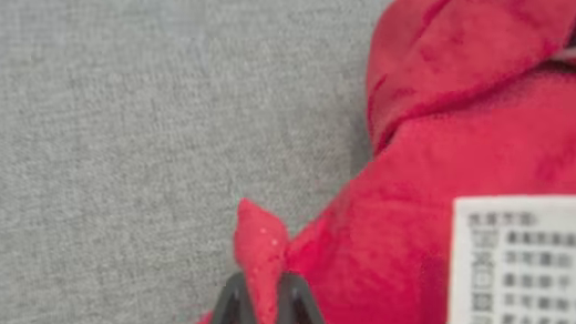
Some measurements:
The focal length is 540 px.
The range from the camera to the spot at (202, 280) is 12 cm.
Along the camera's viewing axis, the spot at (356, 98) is 15 cm out.
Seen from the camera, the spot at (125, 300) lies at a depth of 12 cm.
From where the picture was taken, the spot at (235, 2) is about 17 cm away.
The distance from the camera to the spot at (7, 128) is 14 cm.
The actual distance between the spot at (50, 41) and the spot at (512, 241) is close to 14 cm.
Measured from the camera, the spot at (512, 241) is 8 cm away.
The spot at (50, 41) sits 16 cm from the camera.
